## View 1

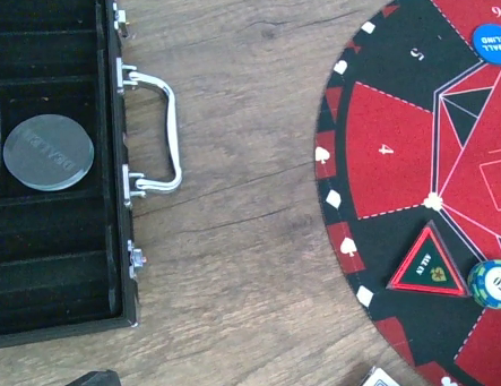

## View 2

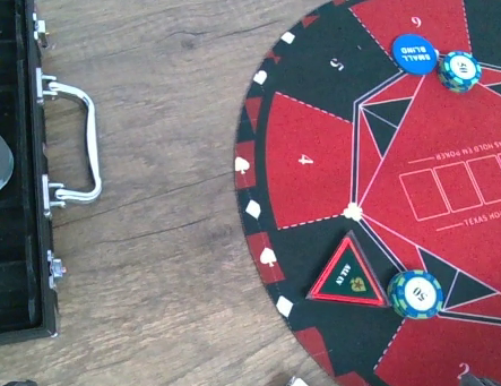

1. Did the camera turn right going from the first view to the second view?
yes
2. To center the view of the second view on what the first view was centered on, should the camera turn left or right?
left
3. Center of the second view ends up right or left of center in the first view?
right
